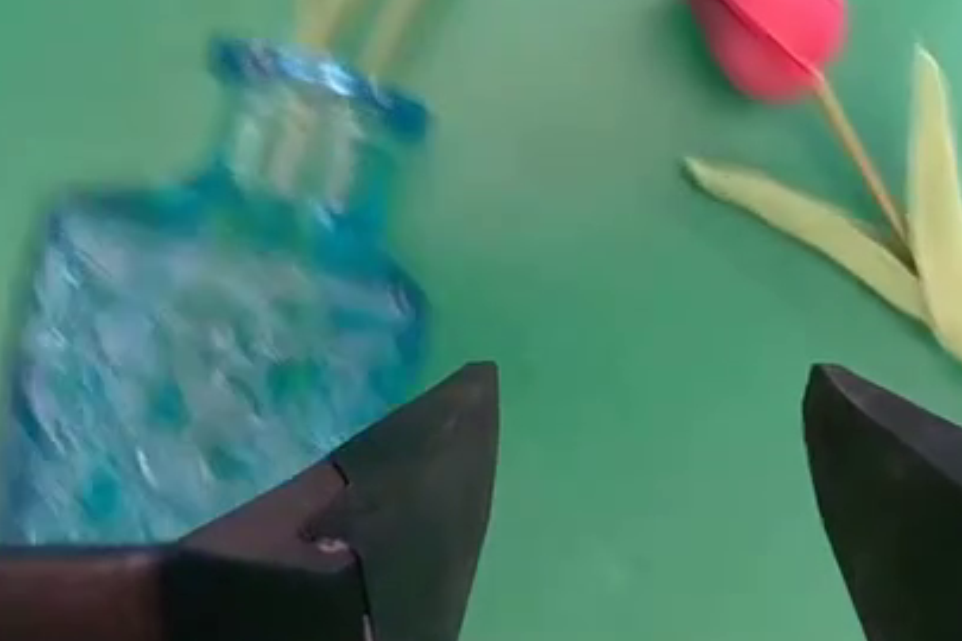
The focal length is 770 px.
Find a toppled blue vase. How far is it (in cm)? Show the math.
Pixel: (207, 347)
Edges: (20, 290), (421, 290)
Span in the image = 421 - 20 = 401 px
True span ≈ 9.7 cm
Distance from the camera = focal length × true span / span in the image = 770 × 9.7 / 401 = 18.6 cm
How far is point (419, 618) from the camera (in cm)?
7.3
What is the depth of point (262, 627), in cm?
4.5
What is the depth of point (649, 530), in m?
0.21
